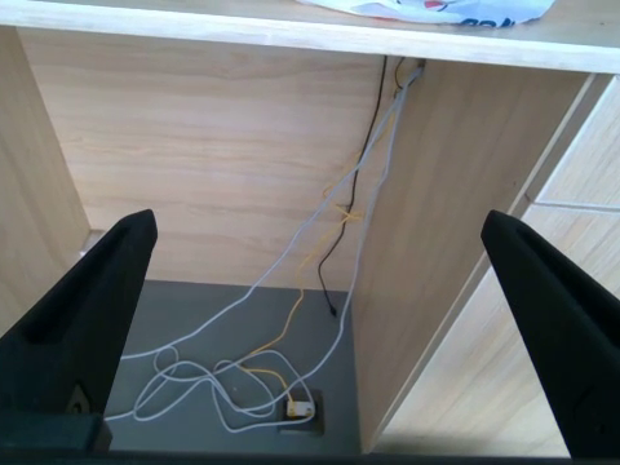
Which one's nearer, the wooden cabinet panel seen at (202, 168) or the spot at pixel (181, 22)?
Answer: the spot at pixel (181, 22)
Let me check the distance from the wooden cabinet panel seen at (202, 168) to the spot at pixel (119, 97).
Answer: 0.16 m
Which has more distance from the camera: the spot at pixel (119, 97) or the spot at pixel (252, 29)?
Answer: the spot at pixel (119, 97)
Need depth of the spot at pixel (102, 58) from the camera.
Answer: 0.56 m
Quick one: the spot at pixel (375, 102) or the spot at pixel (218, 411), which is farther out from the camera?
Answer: the spot at pixel (218, 411)
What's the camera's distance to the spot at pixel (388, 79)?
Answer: 0.58 m
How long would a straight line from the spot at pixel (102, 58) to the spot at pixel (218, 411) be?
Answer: 0.61 m
